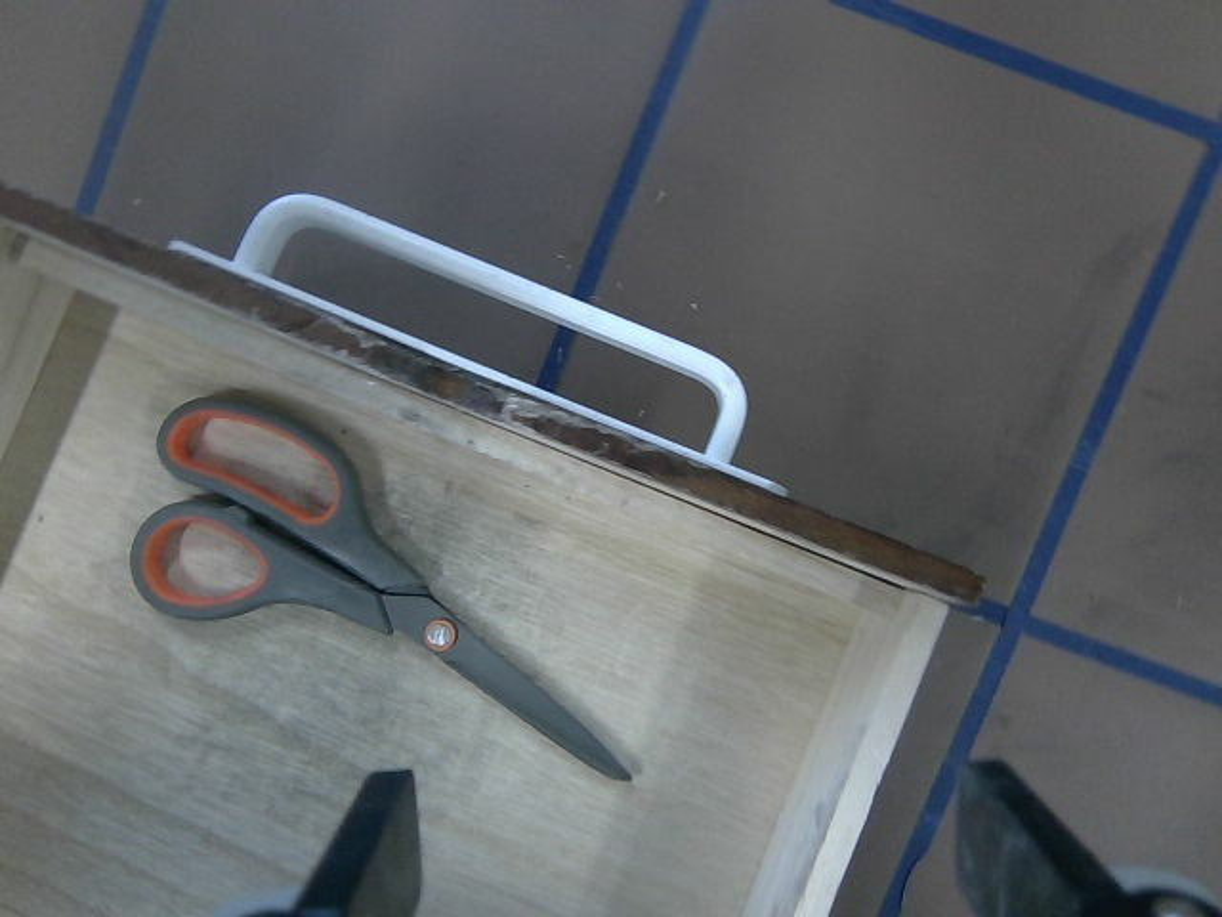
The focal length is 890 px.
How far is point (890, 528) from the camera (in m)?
0.412
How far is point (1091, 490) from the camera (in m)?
0.406
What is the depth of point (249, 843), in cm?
30.3
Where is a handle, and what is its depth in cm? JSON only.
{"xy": [239, 449], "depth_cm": 31.0}
